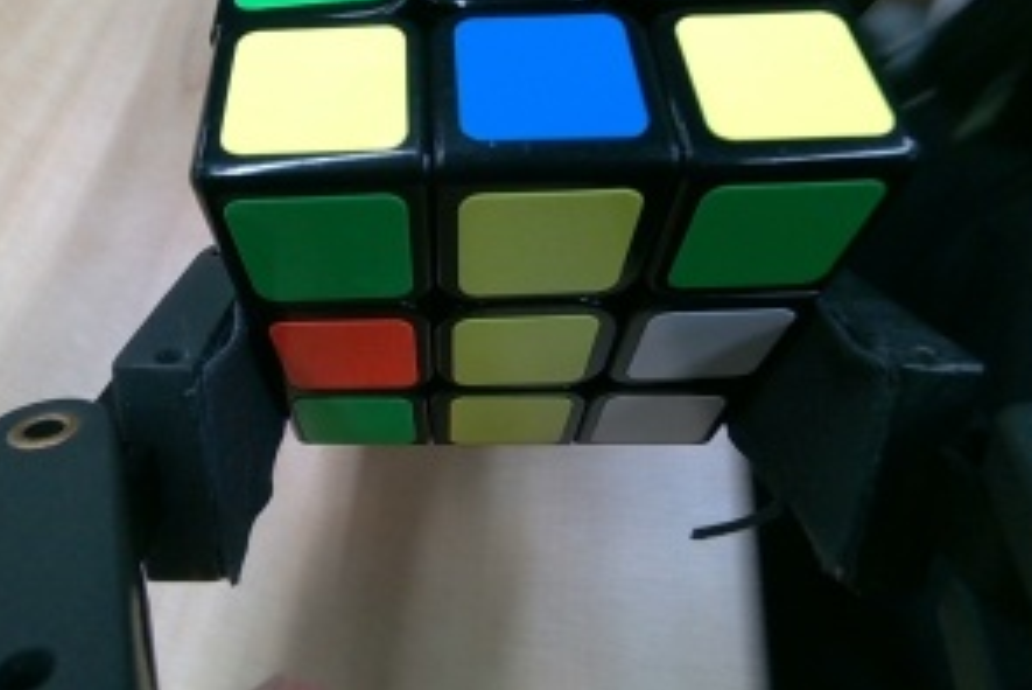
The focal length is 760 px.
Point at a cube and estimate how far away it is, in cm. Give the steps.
Location: (526, 152)
Endpoints: (197, 148), (914, 148)
Size in the image = 914 - 197 = 717 px
Real size: about 5.5 cm
Distance = focal length * real size / size in the image = 760 * 5.5 / 717 = 5.8 cm
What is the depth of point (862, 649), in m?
0.13
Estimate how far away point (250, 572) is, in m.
0.12
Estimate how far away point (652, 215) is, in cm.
6.3
